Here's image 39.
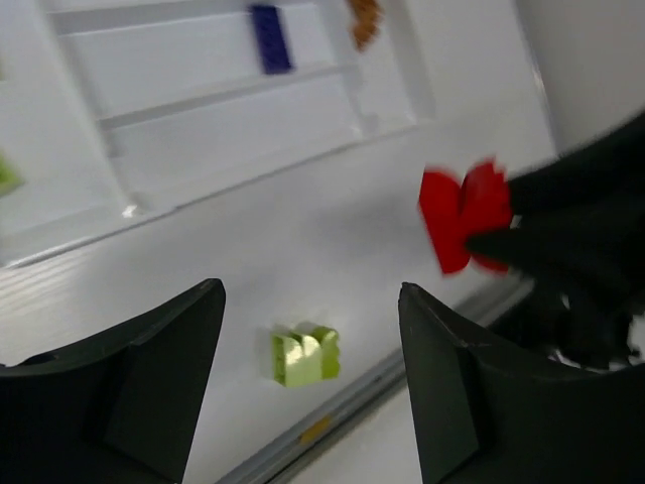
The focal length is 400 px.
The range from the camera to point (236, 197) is 38.1 cm.
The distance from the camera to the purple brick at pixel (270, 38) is 39.3 cm.
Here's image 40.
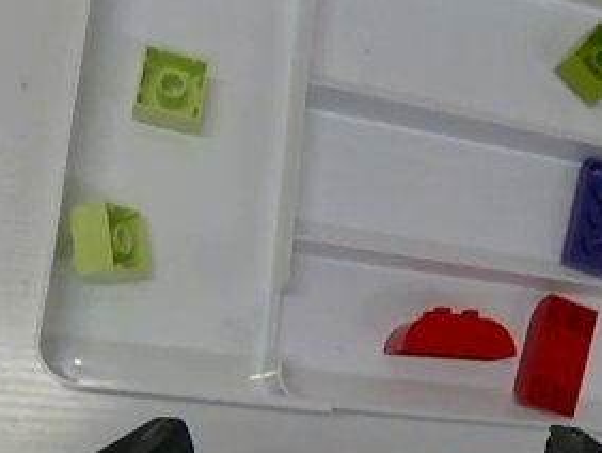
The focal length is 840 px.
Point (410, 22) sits 49.4 cm from the camera.
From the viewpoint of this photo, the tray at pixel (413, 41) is 49.1 cm away.
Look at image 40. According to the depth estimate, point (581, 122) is 50.7 cm from the camera.
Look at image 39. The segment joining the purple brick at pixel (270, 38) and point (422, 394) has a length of 38.4 cm.
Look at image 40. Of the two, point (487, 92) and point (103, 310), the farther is point (487, 92).
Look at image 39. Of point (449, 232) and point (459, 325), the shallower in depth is point (459, 325).
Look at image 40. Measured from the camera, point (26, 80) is 43.9 cm away.
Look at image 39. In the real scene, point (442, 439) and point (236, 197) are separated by 32.2 cm, point to point.
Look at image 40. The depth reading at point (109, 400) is 41.1 cm.
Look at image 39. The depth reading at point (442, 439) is 9.3 cm.
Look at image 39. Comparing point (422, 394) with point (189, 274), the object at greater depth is point (189, 274).
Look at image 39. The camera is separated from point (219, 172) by 37.1 cm.
